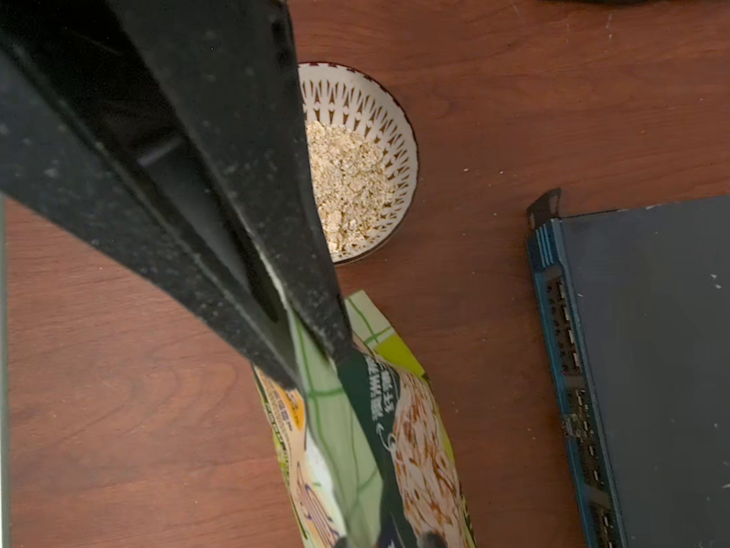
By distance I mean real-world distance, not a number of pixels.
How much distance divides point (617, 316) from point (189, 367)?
10.62 inches

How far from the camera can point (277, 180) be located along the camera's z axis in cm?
8.0

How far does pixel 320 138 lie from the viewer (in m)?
0.30

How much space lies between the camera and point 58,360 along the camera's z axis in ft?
0.96

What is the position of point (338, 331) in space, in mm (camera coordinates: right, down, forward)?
(-6, 13, 105)

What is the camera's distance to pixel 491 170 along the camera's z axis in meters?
0.33

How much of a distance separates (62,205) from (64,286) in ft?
0.89

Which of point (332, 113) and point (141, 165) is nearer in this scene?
point (141, 165)

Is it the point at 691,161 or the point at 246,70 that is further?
the point at 691,161

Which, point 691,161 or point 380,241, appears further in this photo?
point 691,161

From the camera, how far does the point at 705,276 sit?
27.4 centimetres

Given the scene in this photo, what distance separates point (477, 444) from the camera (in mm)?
289

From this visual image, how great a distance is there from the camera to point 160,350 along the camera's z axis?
0.967 feet

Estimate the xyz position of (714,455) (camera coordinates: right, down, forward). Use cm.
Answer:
(21.0, 10.2, 25.1)

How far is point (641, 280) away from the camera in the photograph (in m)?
0.27

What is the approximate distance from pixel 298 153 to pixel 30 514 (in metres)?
0.31

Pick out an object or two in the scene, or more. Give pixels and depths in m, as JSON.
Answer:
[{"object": "oats", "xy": [346, 184], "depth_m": 0.288}]

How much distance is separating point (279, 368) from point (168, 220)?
1.67 inches
